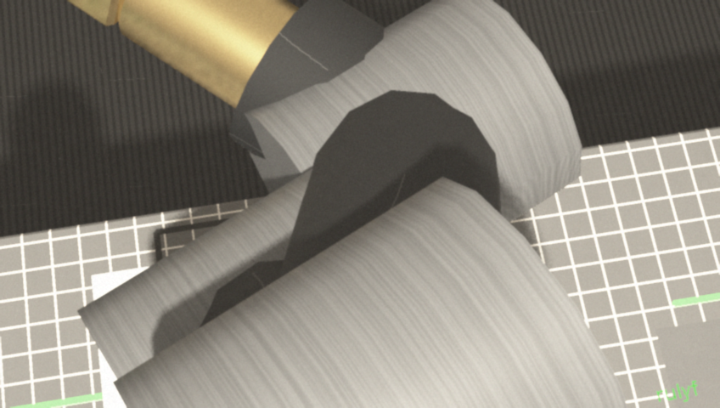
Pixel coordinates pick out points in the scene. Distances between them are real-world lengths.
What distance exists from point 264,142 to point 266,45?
4.3cm

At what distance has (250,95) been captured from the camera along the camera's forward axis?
1.838ft

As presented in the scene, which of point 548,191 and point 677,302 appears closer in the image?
point 548,191

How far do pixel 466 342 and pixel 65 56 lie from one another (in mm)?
1571

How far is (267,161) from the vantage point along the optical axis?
0.579m

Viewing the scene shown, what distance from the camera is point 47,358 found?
2.288 ft

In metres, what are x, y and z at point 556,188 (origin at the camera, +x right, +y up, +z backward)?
(0.087, 0.007, -0.577)

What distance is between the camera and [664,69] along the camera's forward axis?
1.821 metres

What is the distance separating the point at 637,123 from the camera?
179.0 centimetres

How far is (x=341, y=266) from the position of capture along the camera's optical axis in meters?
0.365

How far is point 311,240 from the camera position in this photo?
429 millimetres

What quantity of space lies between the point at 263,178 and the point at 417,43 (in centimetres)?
10.8

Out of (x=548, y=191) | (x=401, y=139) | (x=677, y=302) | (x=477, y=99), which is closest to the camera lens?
(x=401, y=139)

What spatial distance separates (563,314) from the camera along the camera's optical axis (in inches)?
13.59

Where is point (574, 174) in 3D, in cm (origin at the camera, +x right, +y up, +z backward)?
(9.5, 1.3, -57.7)

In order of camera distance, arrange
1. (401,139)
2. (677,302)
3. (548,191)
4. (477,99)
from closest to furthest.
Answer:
(401,139), (477,99), (548,191), (677,302)

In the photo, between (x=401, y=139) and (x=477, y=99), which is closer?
(x=401, y=139)

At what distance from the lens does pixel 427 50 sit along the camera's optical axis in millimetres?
550

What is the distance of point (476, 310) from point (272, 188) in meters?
0.272

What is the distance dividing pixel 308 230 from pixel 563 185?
0.174 meters

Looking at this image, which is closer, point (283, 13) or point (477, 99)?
point (477, 99)

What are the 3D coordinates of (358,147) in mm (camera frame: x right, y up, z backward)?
(0, 21, -491)

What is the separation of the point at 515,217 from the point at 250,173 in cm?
120.9
